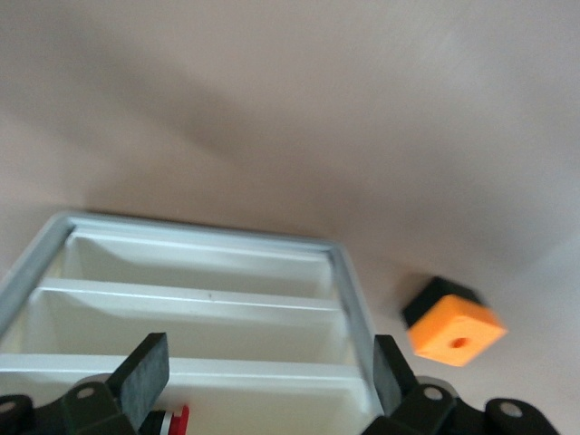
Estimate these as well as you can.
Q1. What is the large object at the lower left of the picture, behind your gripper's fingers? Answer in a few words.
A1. a white tray with compartments

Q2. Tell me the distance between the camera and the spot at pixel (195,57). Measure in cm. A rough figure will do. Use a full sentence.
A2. The spot at pixel (195,57) is at a depth of 27 cm.

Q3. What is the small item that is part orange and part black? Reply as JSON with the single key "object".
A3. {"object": "block"}

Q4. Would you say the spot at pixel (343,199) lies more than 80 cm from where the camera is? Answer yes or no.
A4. No

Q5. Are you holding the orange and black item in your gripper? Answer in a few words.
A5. no, it's outside the gripper

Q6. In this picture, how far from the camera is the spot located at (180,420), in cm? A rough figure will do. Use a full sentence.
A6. The picture puts the spot located at (180,420) at a depth of 24 cm.

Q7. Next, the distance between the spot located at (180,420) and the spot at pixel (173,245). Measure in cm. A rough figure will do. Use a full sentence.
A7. The straight-line distance between the spot located at (180,420) and the spot at pixel (173,245) is 16 cm.

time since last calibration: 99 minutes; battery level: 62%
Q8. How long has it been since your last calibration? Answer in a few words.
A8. 99 minutes

